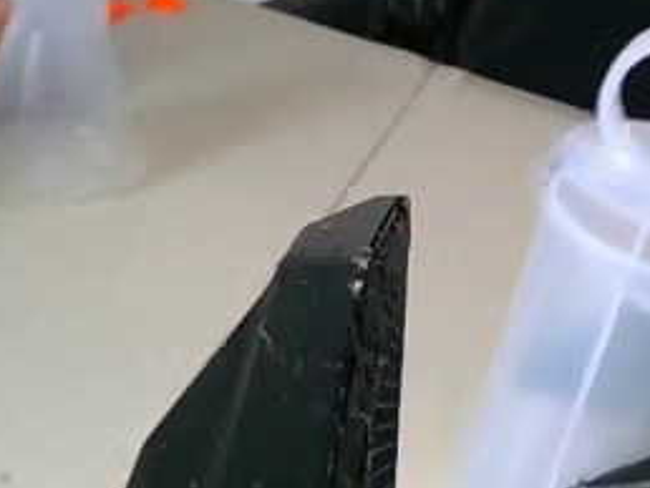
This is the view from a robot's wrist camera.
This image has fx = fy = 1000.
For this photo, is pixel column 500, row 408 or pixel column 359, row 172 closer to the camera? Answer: Pixel column 500, row 408.
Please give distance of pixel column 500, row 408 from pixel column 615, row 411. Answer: ~0.026m.
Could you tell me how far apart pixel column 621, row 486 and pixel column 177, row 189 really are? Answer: ~0.408m.
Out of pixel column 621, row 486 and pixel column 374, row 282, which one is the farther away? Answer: Pixel column 621, row 486.
